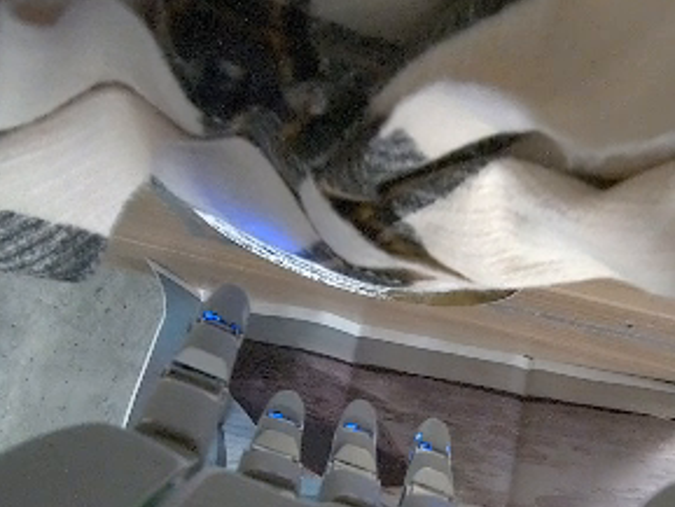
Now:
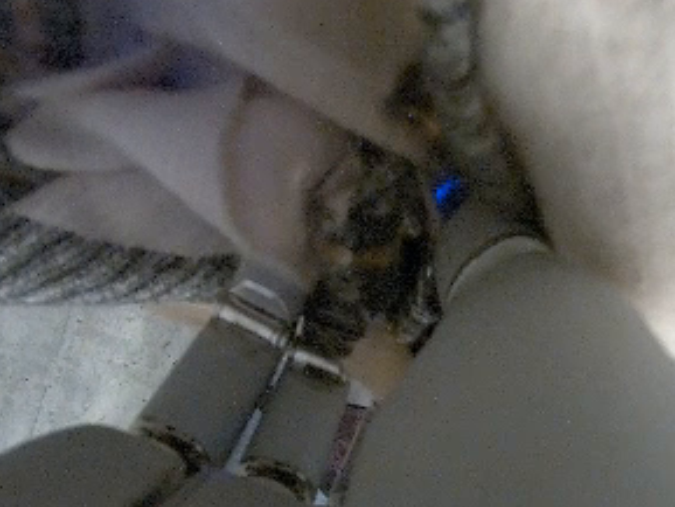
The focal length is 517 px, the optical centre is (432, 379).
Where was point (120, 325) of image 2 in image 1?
hidden
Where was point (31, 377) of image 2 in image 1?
out of view
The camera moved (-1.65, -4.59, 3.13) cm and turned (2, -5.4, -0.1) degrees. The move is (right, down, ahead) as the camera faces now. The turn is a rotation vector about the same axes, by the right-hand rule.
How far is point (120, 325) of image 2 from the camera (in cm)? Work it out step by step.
Match in image 1: hidden, so can't triangulate
Depth ~ 65.1 cm
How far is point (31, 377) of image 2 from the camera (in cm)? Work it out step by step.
Match in image 1: out of view, so can't triangulate
Depth ~ 52.6 cm
